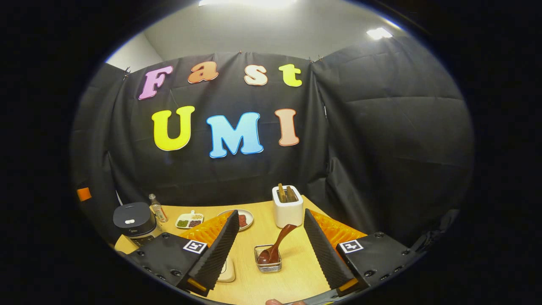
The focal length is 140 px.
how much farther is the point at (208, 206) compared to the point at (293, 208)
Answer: roughly 9.5 inches
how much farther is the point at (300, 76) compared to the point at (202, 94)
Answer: roughly 9.7 inches
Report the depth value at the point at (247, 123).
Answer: roughly 33.4 inches
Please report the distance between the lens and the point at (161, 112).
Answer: roughly 25.6 inches
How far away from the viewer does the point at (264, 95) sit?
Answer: roughly 34.9 inches
